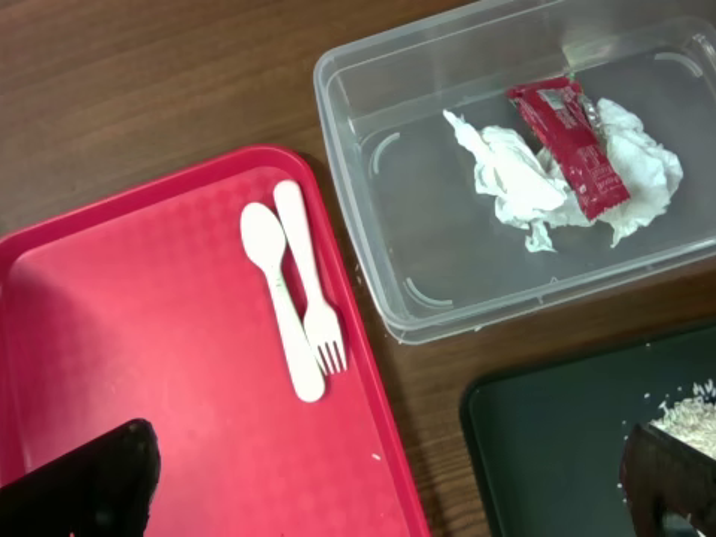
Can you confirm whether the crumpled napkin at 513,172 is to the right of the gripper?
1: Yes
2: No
1
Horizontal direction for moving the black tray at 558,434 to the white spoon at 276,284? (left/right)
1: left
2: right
1
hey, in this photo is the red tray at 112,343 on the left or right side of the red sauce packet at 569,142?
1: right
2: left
2
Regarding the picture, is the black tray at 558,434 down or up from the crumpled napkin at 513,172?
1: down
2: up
1
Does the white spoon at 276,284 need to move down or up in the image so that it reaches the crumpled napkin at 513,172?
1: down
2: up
2
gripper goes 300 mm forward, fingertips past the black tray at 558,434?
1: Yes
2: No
1
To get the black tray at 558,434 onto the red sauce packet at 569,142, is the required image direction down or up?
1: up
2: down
1
